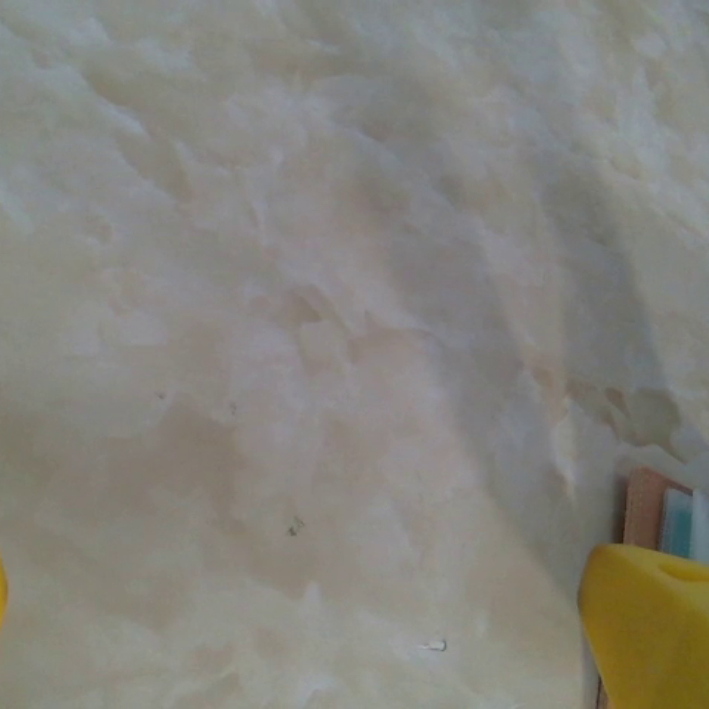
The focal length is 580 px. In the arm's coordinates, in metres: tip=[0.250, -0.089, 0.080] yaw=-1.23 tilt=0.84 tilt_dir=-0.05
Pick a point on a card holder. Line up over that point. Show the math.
Card holder: at (689, 517)
Where the gripper would land: (190, 558)
Gap right in the image ≈ 0.179 m
Gap up in the image ≈ 0.014 m
Image right, in the arm's axes = (cos(yaw), sin(yaw)) = (cos(-1.23), sin(-1.23)) = (0.334, -0.942)
Image up, in the arm's axes = (-sin(yaw), cos(yaw)) = (0.942, 0.334)
Move = gap right × image right + gap up × image up = 0.179 × (0.334, -0.942) + 0.014 × (0.942, 0.334) = (0.073, -0.164) m
Goal = tip + move = (0.250, -0.089) + (0.073, -0.164) = (0.323, -0.253) m
Length of the move = √(0.073² + (-0.164)²) = 0.180 m
Lined up to begin with (within 0.02 m)? 0.180 ≥ 0.02, so no
